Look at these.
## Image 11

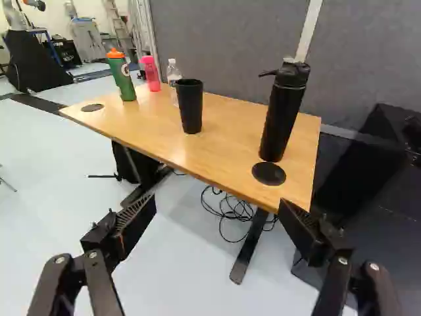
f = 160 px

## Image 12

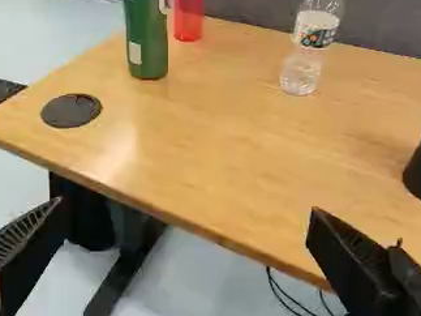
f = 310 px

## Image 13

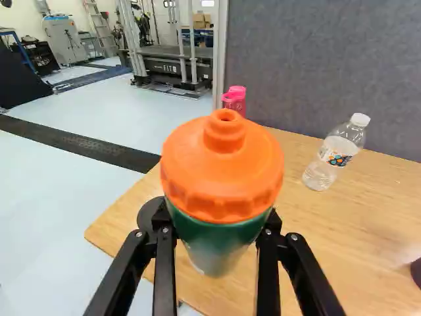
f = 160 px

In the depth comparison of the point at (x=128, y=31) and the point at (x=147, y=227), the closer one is the point at (x=147, y=227).
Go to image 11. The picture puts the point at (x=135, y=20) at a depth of 274 cm.
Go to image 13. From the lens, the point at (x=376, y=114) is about 49 cm away.
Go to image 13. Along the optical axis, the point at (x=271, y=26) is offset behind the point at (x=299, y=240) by 36 cm.
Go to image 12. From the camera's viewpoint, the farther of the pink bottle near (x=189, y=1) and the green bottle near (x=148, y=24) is the pink bottle.
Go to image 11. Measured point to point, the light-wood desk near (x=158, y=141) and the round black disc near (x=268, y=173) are 38 cm apart.
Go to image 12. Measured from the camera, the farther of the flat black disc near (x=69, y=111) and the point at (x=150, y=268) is the point at (x=150, y=268).
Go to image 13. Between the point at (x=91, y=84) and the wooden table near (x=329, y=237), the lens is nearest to the wooden table near (x=329, y=237).
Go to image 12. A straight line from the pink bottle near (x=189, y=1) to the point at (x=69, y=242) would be 89 cm long.
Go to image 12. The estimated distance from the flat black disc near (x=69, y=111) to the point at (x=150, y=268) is 71 cm.
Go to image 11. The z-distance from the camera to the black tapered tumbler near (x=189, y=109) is 52 cm.
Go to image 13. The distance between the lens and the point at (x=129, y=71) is 407 cm.
